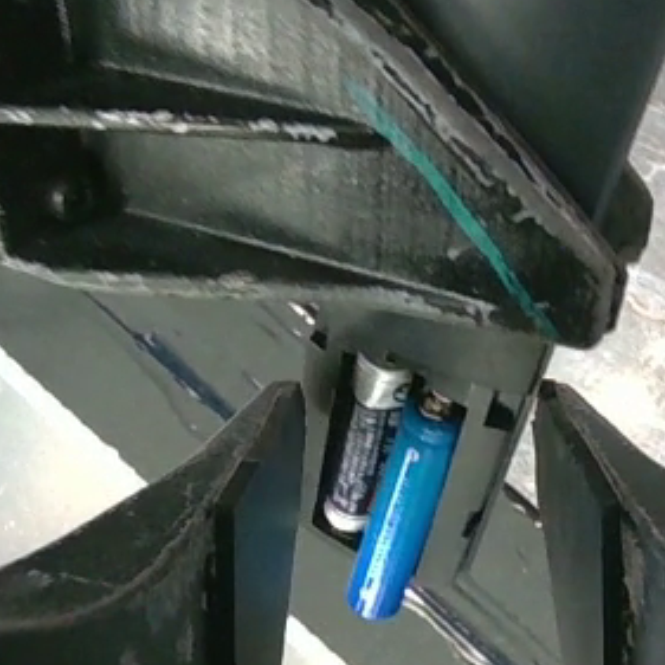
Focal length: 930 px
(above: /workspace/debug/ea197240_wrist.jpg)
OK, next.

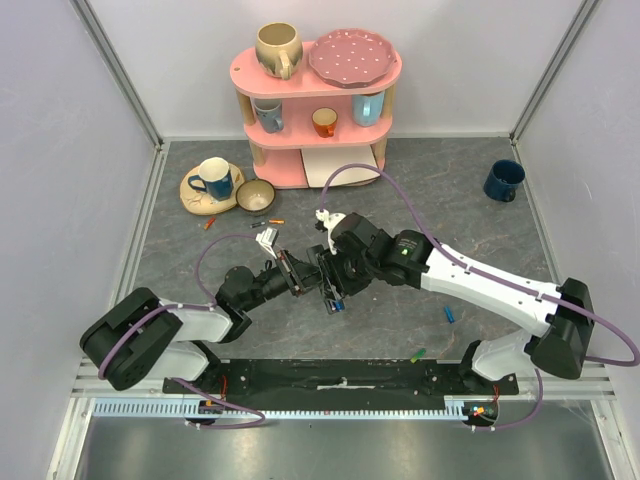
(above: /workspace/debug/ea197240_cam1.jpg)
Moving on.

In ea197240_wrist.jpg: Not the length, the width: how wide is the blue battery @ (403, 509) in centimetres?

1.1

